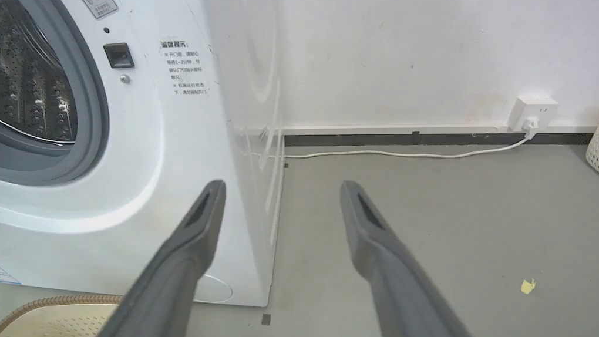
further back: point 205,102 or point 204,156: point 204,156
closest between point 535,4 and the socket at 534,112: point 535,4
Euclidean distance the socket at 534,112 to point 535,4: 27.5cm
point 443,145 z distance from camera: 90.0cm
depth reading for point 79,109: 28.2cm
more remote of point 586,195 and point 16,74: point 586,195
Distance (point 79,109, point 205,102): 15.1cm
